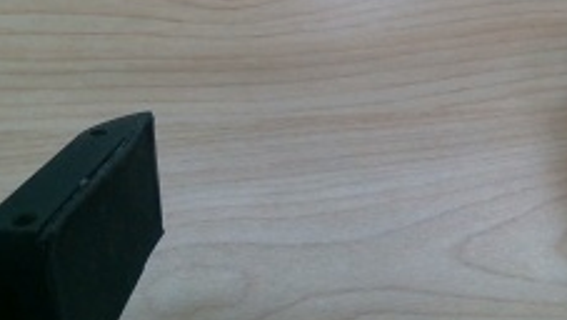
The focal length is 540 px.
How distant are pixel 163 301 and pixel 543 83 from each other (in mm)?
129

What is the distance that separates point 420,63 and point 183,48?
0.244 ft

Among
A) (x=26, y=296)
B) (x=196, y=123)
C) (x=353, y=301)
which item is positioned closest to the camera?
(x=26, y=296)

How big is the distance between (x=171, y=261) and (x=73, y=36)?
0.260ft

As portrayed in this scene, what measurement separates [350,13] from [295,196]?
6.8 centimetres

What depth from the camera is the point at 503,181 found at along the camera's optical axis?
0.15 m

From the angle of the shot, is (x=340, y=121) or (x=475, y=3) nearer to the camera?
(x=340, y=121)

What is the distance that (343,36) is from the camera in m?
0.17

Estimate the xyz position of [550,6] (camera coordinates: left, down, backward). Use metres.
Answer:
(-0.095, -0.054, -0.181)

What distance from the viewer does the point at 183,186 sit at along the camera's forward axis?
0.481 ft

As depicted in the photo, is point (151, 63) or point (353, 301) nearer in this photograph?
point (353, 301)

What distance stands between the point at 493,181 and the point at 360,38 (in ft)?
0.20

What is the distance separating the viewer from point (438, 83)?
16.4cm

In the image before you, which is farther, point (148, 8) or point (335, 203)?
point (148, 8)

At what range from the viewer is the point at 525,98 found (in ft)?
0.53

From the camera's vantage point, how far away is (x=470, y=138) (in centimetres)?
15.5

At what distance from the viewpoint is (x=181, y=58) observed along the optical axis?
0.17 metres

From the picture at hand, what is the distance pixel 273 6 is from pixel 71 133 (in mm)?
74

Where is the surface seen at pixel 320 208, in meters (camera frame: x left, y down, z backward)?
(-0.010, 0.013, -0.145)

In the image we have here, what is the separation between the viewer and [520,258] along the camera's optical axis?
14.0 centimetres

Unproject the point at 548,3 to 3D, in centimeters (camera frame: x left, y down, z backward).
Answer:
(-9.4, -5.5, -18.1)

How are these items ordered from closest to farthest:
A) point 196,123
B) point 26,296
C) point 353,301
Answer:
point 26,296 → point 353,301 → point 196,123

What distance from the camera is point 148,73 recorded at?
0.534ft
